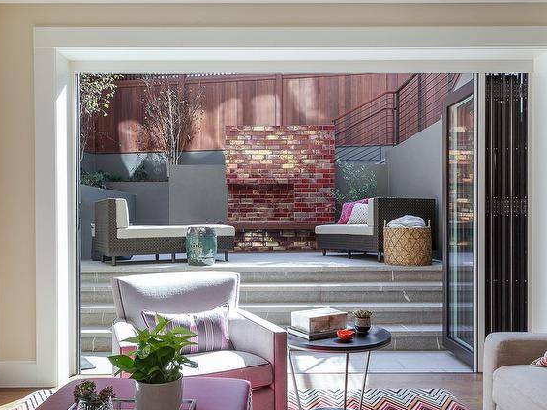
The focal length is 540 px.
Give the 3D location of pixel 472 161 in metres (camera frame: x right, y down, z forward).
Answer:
(1.47, -0.33, 3.98)

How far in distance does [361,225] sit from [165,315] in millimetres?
4241

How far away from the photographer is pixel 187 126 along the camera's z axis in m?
9.59

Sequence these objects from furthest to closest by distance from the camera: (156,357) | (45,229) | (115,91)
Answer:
(115,91) > (45,229) > (156,357)

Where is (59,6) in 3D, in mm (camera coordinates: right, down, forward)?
(-1420, -1320, 3547)

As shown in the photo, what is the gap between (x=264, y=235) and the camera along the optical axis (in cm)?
843

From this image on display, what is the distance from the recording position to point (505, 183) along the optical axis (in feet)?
12.6

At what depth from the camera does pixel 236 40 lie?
11.5 ft

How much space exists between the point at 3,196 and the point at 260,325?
203 centimetres

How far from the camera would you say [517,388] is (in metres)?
2.18

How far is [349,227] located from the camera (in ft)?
22.2

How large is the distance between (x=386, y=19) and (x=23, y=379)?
11.0ft

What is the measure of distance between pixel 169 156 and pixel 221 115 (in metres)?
1.17

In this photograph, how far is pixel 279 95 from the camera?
9345mm

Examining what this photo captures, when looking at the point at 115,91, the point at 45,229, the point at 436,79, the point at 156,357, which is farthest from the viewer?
the point at 115,91

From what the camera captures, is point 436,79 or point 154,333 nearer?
point 154,333

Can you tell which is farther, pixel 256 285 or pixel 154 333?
pixel 256 285

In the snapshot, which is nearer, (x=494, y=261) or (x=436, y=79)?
(x=494, y=261)

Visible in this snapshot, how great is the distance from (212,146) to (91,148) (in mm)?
2255

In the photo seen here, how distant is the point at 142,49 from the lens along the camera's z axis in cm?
354

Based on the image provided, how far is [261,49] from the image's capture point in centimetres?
356

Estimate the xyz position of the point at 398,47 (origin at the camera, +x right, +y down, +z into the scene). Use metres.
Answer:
(0.82, -1.04, 3.54)

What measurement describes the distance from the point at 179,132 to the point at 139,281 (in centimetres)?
690
